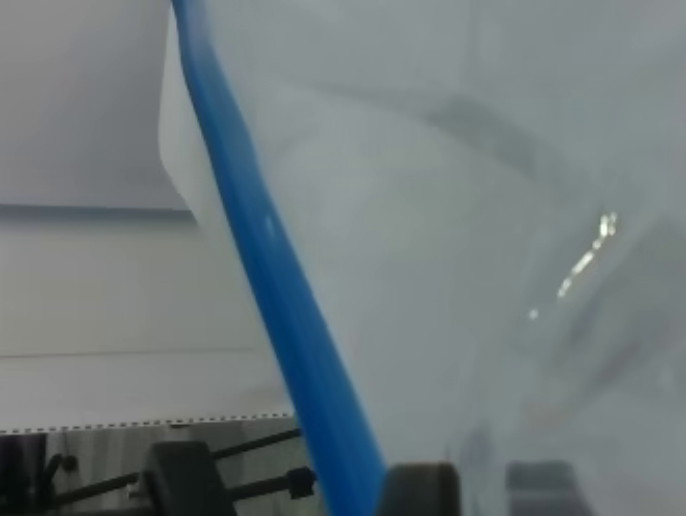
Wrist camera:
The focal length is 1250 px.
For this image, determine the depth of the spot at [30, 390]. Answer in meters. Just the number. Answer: 1.610
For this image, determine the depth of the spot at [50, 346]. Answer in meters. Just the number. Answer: 1.579
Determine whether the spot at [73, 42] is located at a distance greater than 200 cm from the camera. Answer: No
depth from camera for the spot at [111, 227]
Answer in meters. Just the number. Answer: 1.507
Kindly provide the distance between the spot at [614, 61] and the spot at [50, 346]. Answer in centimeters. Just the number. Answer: 129.4
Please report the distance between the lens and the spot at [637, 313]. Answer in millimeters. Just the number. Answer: 354
